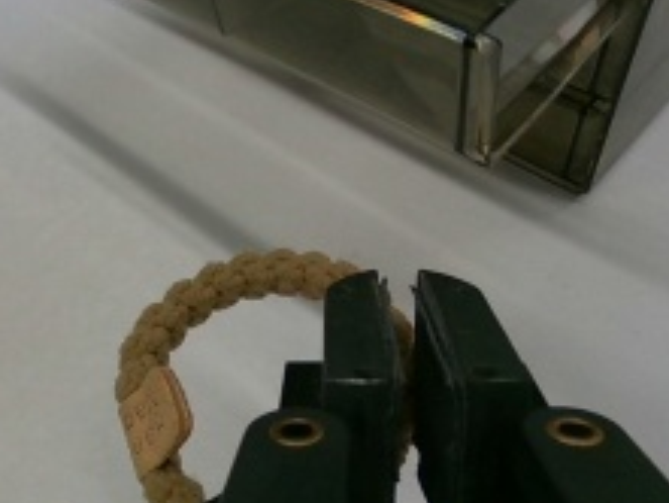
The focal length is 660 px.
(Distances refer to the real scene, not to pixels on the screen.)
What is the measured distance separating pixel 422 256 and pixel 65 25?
209 millimetres

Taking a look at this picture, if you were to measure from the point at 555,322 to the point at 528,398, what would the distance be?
0.120 metres

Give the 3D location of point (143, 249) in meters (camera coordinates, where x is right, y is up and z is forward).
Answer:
(-0.063, 0.000, 0.217)

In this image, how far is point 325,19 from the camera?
135mm

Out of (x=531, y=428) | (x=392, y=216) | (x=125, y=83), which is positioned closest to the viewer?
(x=531, y=428)

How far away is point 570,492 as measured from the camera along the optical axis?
0.059m

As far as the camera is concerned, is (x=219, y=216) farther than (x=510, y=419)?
Yes

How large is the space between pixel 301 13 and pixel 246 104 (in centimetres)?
12.4

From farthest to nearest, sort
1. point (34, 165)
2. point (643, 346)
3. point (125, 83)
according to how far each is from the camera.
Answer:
point (125, 83) > point (34, 165) > point (643, 346)

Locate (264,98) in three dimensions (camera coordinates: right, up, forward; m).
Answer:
(-0.027, 0.060, 0.261)

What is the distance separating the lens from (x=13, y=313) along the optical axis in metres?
0.205

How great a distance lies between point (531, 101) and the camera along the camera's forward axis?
0.456 ft

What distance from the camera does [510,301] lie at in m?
0.193

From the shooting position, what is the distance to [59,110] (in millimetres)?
267

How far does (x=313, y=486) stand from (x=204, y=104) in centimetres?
22.1

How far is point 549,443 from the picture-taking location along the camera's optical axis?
67 mm

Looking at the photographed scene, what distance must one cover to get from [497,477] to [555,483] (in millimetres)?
15

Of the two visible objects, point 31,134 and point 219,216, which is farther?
point 31,134

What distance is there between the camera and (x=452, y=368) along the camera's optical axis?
3.10 inches

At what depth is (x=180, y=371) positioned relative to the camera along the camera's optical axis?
188 millimetres

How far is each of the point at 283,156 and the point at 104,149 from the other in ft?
0.225

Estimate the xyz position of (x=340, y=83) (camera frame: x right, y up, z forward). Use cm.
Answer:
(0.1, 3.7, 14.8)

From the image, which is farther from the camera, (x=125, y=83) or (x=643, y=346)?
(x=125, y=83)
